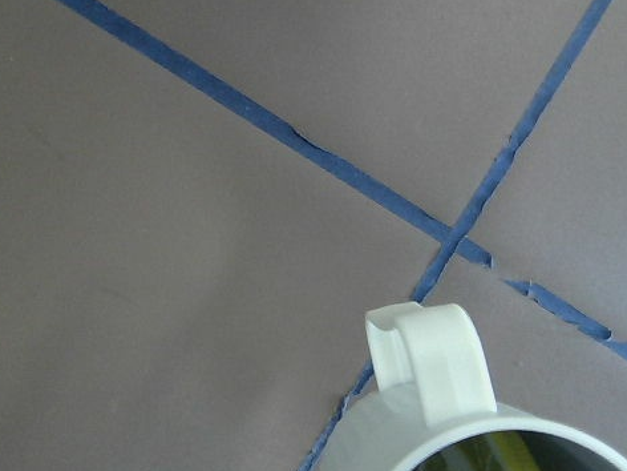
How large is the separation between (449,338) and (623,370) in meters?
0.274

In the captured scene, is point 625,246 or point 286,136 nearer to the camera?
point 286,136

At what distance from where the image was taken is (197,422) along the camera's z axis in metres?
0.332

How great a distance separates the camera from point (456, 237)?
1.131 ft

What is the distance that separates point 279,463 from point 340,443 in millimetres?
161

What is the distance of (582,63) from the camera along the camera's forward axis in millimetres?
343

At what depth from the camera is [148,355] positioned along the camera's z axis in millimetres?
320

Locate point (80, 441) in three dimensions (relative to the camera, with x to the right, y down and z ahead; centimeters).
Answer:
(-12.2, 10.8, 32.0)

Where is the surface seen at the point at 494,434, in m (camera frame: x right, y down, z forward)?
(0.056, 0.062, 0.192)

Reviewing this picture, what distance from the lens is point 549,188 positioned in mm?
352

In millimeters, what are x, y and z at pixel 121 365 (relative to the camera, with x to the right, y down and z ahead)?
(-100, 67, 318)

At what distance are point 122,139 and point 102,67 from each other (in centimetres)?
3.4

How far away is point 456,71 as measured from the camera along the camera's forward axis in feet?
1.076

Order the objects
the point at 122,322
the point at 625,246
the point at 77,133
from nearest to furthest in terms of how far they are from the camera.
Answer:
the point at 77,133
the point at 122,322
the point at 625,246

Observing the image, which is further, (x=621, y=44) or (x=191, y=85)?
(x=621, y=44)

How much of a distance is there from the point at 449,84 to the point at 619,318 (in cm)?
18.1

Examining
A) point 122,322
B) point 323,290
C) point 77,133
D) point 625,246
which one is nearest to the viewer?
point 77,133

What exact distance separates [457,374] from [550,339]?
0.755 ft

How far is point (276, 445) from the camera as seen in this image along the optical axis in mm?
345

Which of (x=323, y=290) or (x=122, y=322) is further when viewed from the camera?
(x=323, y=290)

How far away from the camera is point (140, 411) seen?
32.4cm

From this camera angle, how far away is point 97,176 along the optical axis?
299 mm

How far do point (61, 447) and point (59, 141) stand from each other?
158 millimetres
